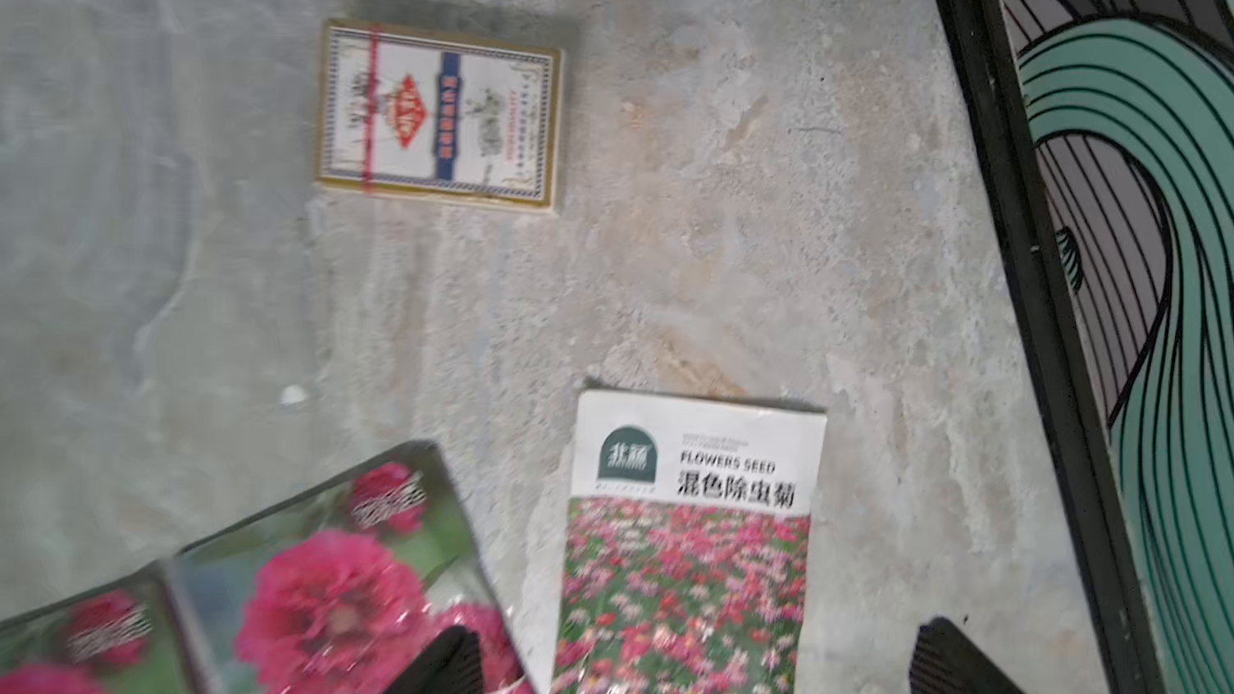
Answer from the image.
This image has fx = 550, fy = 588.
What would a ruler say the red-and-white card box is, lengthwise?

roughly 8.9 centimetres

how far between the red-and-white card box seen at (442, 114) and the red-pink field packet seen at (684, 598)

roughly 22.0 centimetres

Compute the depth of the red-pink field packet in camera coordinates.

roughly 25.5 centimetres

